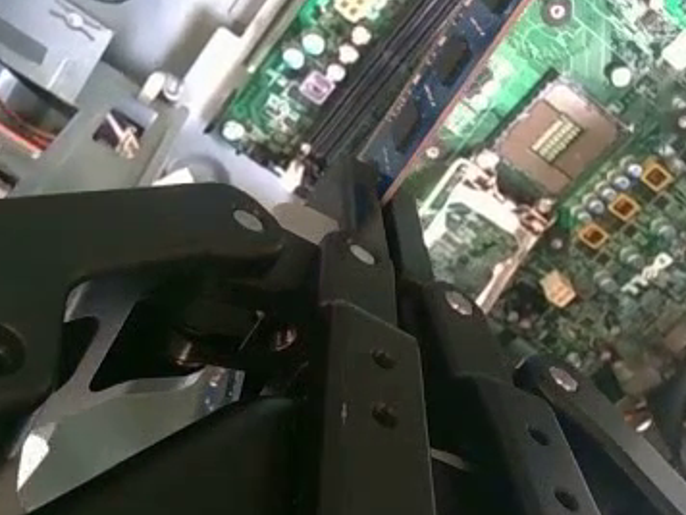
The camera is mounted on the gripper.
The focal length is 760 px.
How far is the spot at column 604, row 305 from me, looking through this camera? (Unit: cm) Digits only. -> 36.7
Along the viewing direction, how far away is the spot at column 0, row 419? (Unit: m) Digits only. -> 0.066
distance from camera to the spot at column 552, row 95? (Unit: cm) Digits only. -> 30.9
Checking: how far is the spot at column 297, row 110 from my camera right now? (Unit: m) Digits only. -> 0.316
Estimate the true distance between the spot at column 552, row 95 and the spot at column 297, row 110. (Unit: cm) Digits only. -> 10.5
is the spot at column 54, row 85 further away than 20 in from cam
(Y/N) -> N.
